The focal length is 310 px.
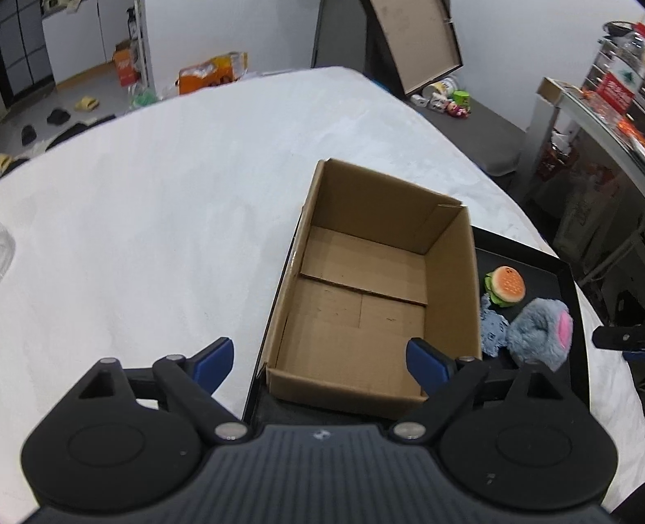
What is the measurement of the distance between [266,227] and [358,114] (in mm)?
333

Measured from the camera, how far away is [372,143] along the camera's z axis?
48.7 cm

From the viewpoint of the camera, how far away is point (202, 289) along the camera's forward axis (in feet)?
0.979

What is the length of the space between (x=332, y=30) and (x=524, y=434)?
5.809ft

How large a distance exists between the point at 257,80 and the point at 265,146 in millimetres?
272

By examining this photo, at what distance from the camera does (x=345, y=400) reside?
0.192m

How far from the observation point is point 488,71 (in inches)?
29.13

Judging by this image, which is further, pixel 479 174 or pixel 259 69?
pixel 259 69

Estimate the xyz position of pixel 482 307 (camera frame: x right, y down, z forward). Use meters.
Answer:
(0.182, 0.050, 0.310)

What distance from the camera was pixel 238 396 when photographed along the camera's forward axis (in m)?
0.245

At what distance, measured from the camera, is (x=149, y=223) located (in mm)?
339

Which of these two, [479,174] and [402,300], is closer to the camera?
[402,300]

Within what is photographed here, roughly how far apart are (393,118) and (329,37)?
1.222 m

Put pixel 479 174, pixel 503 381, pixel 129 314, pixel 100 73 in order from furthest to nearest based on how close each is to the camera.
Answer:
pixel 100 73
pixel 479 174
pixel 129 314
pixel 503 381

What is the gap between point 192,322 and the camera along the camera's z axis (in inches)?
10.87

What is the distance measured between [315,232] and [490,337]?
0.228 metres

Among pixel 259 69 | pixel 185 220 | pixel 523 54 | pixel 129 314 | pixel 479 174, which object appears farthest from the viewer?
pixel 259 69

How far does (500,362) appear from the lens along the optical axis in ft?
0.959

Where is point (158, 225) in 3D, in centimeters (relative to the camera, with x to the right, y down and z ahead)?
(-20.4, -4.6, 33.8)

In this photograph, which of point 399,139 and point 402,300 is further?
point 399,139

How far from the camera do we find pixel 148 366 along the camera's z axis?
24.3cm

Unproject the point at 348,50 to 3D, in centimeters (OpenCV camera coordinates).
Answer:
(13.4, -107.6, 127.0)

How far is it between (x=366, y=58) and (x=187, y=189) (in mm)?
593
